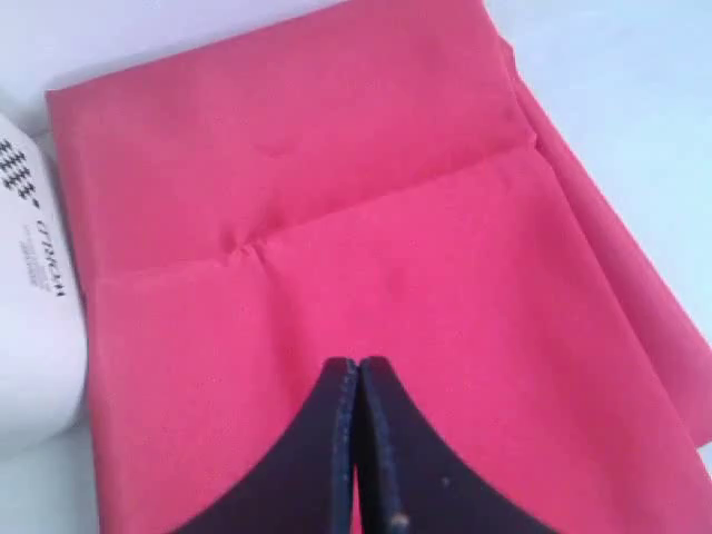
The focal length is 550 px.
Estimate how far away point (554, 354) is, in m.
0.322
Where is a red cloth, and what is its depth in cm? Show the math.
Location: (335, 256)
Endpoints: (77, 266), (651, 266)
Apparent size = 651 − 77 = 574 px
Real size ≈ 34.8 cm
Distance from the camera = focal length × real size / apparent size = 550 × 34.8 / 574 = 33.3 cm
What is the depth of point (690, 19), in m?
0.385
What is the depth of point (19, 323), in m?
0.275
